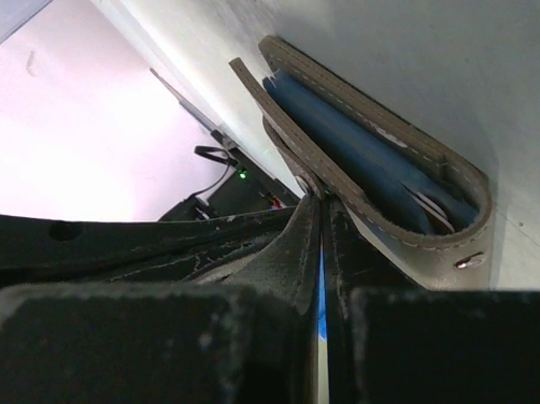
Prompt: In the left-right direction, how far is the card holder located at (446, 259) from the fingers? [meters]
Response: Right: 0.025 m

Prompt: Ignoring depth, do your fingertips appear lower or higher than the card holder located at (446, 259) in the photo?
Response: Higher

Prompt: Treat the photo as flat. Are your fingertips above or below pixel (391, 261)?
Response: Above

